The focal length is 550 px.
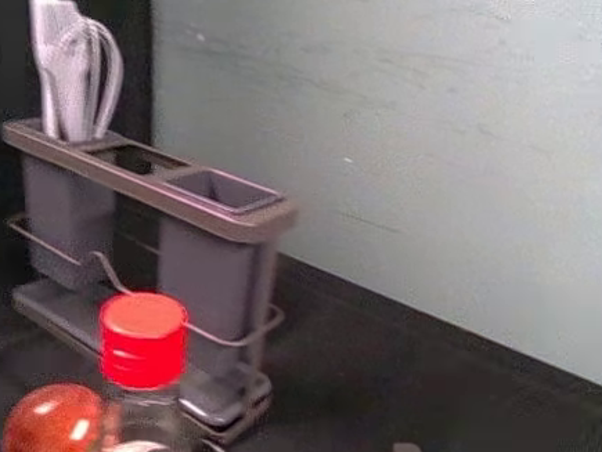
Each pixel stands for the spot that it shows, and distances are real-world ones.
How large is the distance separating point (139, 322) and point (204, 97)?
878 mm

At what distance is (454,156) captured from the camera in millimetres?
810

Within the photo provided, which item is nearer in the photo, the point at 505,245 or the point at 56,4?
the point at 56,4

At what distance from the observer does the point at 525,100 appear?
2.453 ft

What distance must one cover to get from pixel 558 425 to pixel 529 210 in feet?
1.297

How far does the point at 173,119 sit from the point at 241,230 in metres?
0.812

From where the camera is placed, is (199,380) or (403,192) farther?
(403,192)

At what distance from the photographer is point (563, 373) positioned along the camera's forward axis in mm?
508

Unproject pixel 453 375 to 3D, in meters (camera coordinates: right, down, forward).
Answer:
(0.131, 0.130, 0.478)

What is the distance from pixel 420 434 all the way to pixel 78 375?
0.262 meters

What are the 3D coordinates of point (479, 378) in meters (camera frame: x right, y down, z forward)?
(0.154, 0.133, 0.481)

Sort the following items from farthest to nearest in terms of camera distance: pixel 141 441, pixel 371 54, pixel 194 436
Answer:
pixel 371 54 > pixel 194 436 > pixel 141 441

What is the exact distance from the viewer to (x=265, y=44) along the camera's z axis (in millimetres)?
910

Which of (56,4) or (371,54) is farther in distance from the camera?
(371,54)

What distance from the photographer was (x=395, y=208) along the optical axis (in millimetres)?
876

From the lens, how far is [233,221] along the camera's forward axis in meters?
0.296

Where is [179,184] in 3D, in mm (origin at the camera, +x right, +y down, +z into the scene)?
(-78, -26, 344)

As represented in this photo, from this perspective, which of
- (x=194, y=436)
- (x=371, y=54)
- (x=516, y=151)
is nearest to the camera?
(x=194, y=436)

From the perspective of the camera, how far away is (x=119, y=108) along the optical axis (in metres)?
1.020

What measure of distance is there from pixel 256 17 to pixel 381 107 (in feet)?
0.847

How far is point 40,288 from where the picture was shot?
460 millimetres

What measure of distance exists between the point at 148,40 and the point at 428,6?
19.99 inches

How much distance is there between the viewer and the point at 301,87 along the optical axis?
899 millimetres
